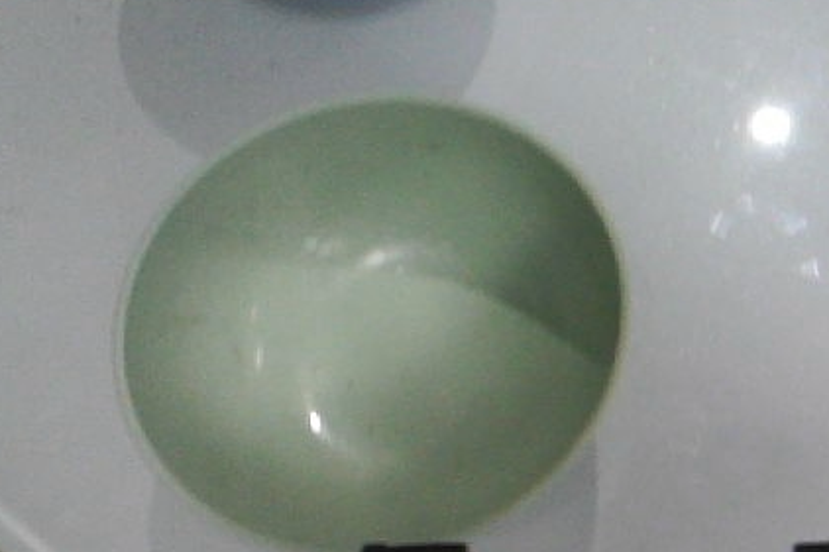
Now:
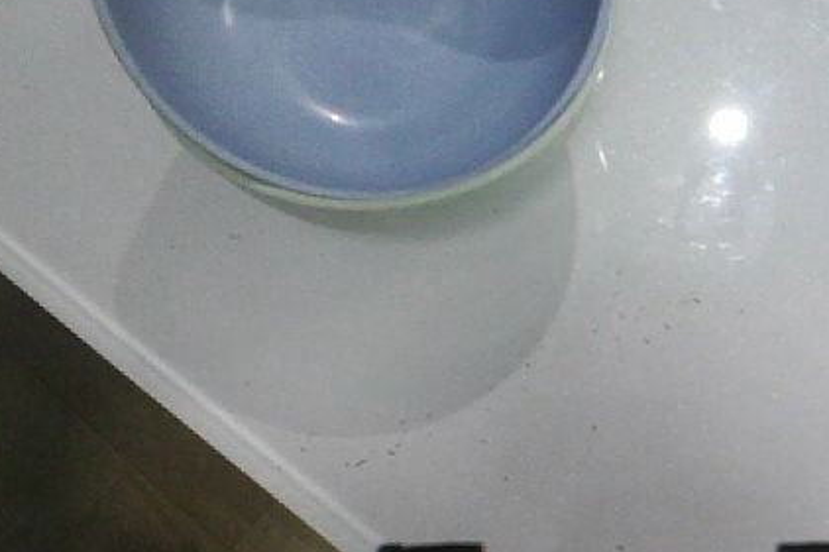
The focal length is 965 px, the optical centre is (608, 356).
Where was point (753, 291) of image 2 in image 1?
out of view
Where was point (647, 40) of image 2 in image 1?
[668, 274]
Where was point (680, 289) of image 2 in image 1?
out of view
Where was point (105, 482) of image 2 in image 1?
out of view
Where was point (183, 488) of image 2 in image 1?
out of view
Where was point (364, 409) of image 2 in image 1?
out of view
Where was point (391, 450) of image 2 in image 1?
out of view
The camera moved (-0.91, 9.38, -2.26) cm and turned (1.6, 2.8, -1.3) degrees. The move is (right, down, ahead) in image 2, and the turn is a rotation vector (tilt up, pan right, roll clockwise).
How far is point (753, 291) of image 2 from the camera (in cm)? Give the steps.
In image 1: out of view, so can't triangulate
Estimated depth ≈ 31.4 cm
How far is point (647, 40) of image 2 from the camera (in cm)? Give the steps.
In image 1: (668, 274)
Lens distortion: small
With the camera's turn undone = (668, 274) rotated by (-1.6, -2.8, 1.3) degrees = (622, 302)
Shift in y = 302 - 40 = 262 px
Pixels from centre = 302 - 356 = -54 px
Depth = (focal length × move down - pixels from centre × move ahead) / shift = (965 × 9.38 - (-54) × (-2.26)) / 262 = (9051.7 - 122.04) / 262 = 8929.66 / 262 = 34.1 cm
